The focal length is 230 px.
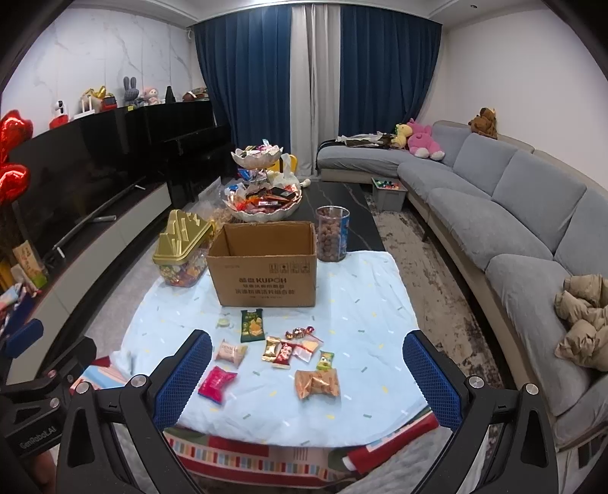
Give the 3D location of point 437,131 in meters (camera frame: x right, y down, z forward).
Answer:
(1.508, -1.516, 2.112)

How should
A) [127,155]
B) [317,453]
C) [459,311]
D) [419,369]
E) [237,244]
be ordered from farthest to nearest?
[127,155]
[459,311]
[237,244]
[317,453]
[419,369]

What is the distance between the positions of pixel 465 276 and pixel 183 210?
92.57 inches

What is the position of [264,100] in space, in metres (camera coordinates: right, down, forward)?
(-0.509, -1.900, 2.250)

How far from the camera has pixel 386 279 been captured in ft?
2.030

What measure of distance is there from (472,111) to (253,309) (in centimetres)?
275.3

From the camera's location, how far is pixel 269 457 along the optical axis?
0.365 m

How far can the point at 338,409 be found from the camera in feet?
1.142

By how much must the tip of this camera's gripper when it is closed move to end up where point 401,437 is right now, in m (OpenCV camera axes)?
(0.144, 0.236, 0.137)

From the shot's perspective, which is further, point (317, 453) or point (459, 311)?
point (459, 311)

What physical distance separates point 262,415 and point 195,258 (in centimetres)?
45.4

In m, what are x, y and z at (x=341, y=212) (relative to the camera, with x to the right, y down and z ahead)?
(0.100, -0.143, 0.670)

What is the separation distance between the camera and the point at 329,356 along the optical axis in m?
0.427

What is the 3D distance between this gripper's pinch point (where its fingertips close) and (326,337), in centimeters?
37.2

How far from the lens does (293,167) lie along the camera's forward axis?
4.846 ft

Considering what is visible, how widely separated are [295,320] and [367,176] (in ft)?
6.060

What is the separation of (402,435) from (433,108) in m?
3.300

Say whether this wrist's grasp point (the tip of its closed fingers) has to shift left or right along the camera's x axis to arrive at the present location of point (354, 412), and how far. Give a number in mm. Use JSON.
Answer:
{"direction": "right", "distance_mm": 80}

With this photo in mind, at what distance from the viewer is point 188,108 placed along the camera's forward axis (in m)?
1.886

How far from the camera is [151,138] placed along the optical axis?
58.04 inches

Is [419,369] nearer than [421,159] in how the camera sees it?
Yes

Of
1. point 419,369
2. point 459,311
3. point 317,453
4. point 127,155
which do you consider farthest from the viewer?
point 127,155

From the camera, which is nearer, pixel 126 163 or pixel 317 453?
pixel 317 453

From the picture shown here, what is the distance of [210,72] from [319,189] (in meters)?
2.500

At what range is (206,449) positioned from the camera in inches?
13.49

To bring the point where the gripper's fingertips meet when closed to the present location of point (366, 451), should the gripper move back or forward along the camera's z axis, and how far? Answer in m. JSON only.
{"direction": "forward", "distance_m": 0.143}

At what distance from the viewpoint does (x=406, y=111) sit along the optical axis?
88.70 inches
